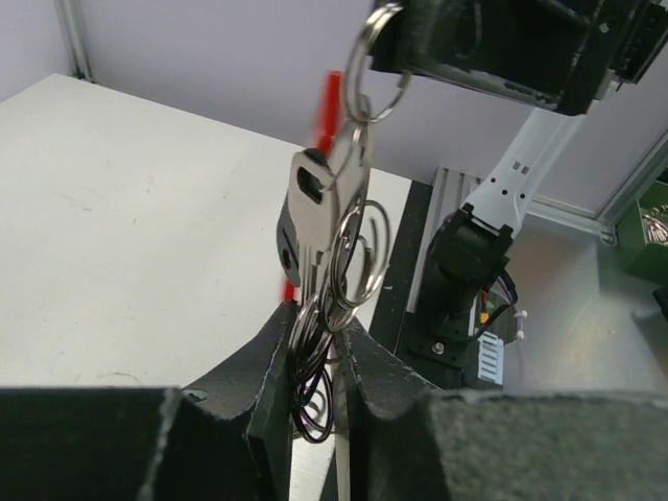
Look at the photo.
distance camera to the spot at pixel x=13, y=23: 0.719 meters
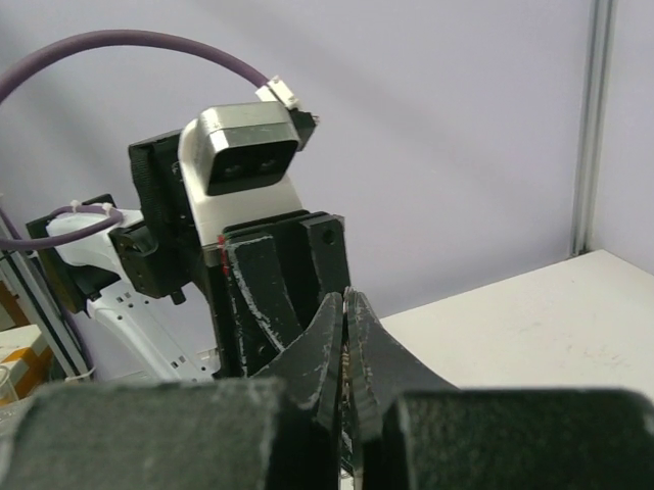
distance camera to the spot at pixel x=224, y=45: 0.642 meters
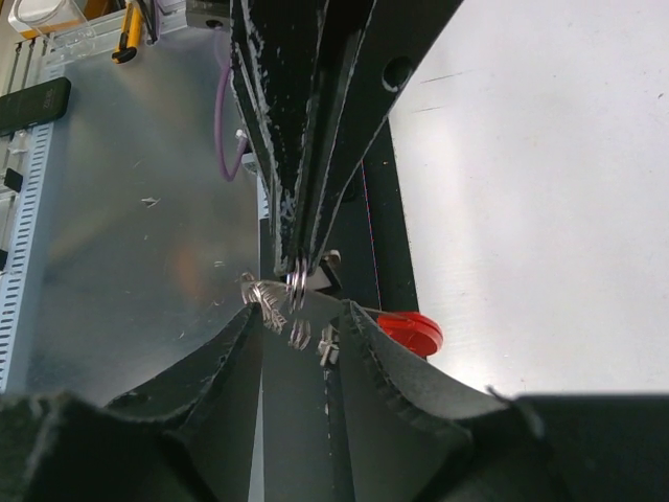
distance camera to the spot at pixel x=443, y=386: 0.079 meters
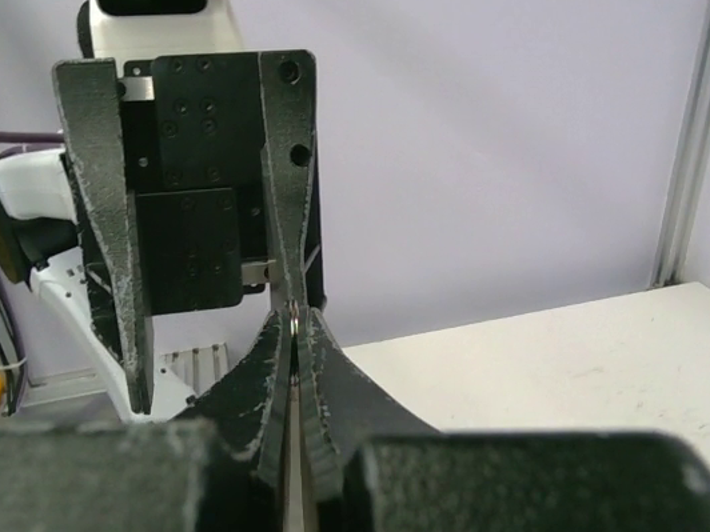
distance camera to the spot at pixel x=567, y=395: 0.735 meters
